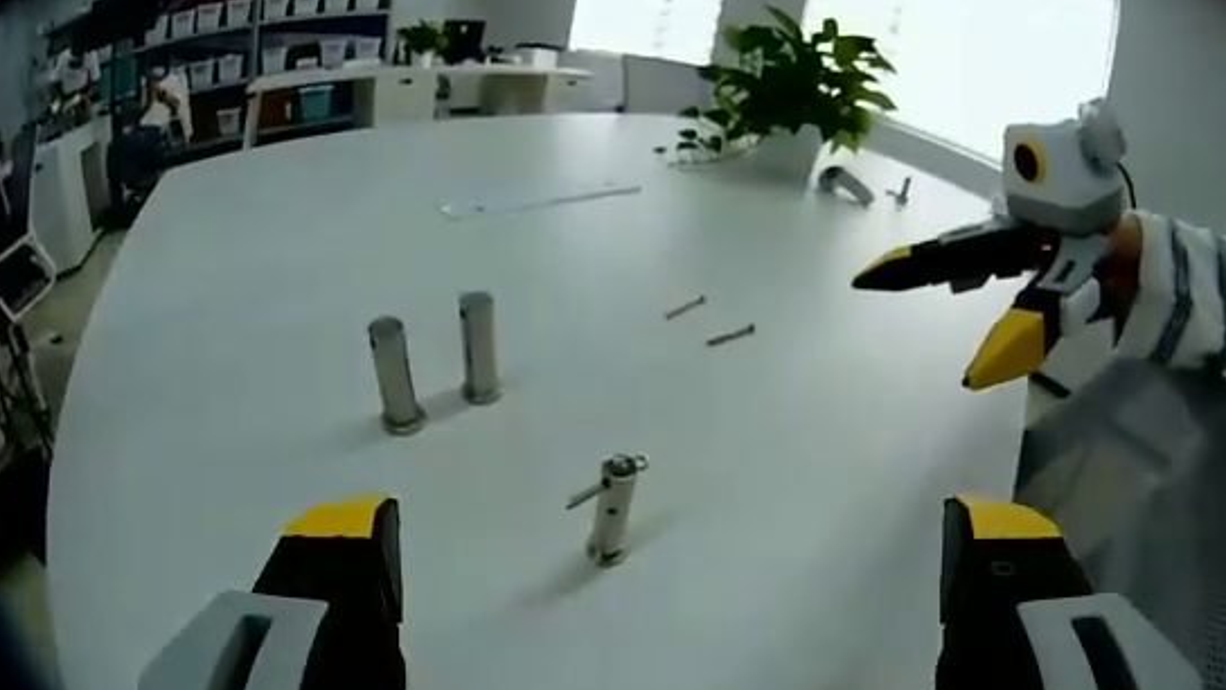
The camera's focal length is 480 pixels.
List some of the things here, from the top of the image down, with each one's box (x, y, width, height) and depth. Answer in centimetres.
1. green potted plant: [676, 7, 221, 173]; 87.1 cm
2. green potted plant: [397, 20, 51, 48]; 255.9 cm
3. white storage bin: [354, 36, 29, 25]; 360.3 cm
4. white storage bin: [320, 38, 29, 30]; 332.9 cm
5. metal cylinder: [460, 291, 40, 115]; 25.9 cm
6. metal cylinder: [370, 316, 56, 119]; 22.5 cm
7. metal cylinder: [586, 455, 61, 111]; 18.4 cm

